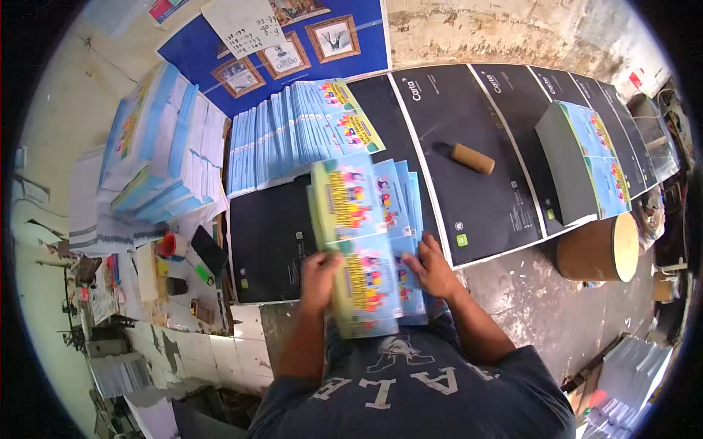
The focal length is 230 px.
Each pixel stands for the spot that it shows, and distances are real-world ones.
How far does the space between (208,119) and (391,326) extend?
0.75m

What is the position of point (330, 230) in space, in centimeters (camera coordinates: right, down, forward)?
(-4.8, 1.5, 39.6)

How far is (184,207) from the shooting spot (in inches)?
21.60

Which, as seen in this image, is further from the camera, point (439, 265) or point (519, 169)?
point (519, 169)

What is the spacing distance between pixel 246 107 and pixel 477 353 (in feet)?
3.06

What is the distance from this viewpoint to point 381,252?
15.26 inches

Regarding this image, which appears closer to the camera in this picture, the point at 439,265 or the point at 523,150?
the point at 439,265

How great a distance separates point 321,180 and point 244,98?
0.49 metres

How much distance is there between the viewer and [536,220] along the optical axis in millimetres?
445

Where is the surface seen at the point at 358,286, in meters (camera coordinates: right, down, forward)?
(0.003, 0.115, 0.388)

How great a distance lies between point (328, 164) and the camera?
0.41 m

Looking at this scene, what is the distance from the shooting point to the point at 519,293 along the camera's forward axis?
41.94 inches

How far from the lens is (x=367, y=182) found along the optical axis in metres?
0.40

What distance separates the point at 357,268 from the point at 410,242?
11.7cm

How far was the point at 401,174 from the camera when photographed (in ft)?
1.42

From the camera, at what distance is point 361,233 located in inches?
15.47

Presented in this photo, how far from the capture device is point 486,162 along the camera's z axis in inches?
18.04

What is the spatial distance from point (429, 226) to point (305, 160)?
0.33 metres

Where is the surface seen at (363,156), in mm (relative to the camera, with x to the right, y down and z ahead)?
(12, -122, 407)

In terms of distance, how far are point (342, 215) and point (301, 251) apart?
202 mm
